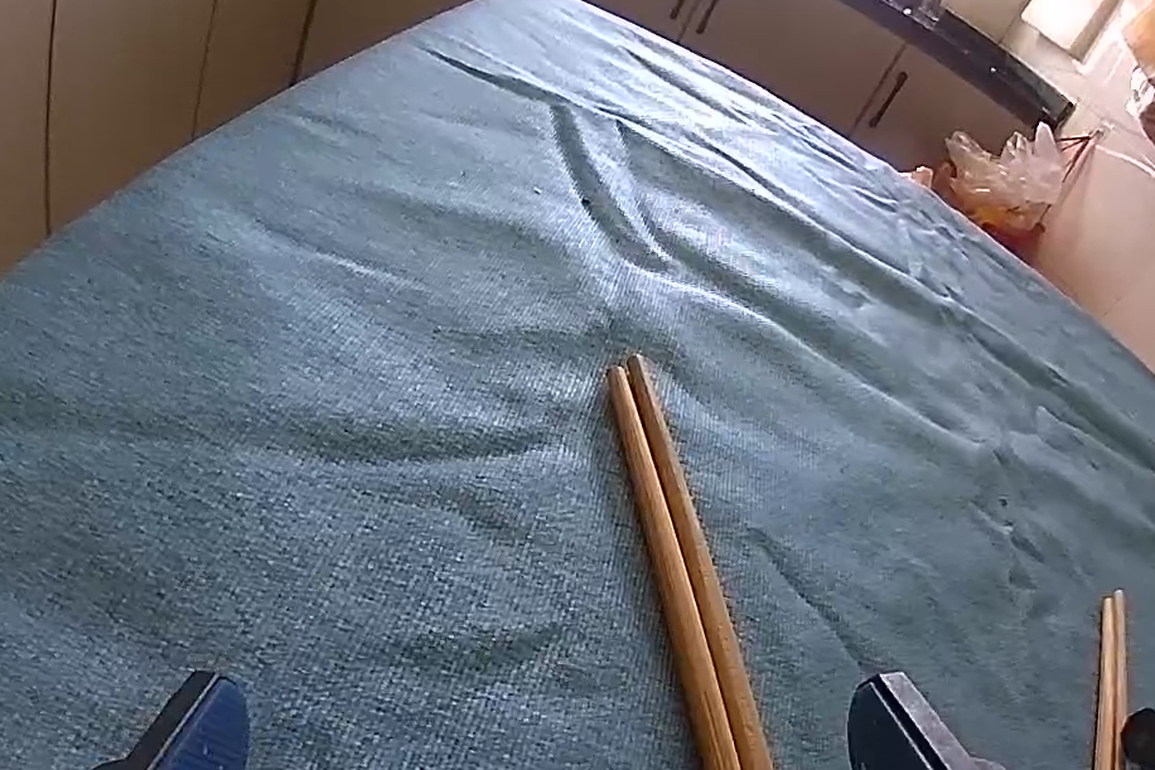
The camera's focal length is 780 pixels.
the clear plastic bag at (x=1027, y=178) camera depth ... 40.6 inches
